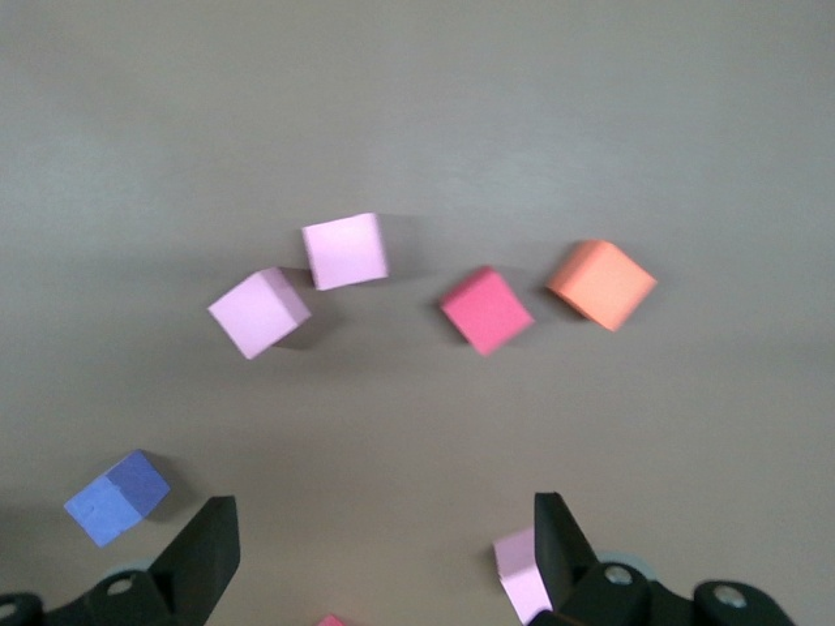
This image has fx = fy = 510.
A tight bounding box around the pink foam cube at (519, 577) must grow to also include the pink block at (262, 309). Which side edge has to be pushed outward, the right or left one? left
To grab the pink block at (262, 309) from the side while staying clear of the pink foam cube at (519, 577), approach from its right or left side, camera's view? left
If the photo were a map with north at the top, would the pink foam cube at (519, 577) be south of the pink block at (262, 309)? yes
